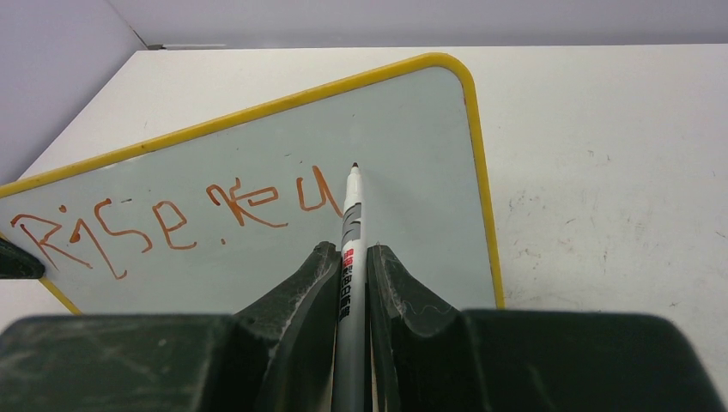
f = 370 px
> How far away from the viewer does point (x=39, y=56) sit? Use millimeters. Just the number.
642
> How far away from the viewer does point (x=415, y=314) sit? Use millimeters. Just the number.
77
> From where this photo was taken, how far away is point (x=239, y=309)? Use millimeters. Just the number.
266
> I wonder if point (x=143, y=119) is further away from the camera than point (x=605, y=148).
Yes.
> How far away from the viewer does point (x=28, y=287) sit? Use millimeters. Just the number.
470
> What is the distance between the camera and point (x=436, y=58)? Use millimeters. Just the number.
179
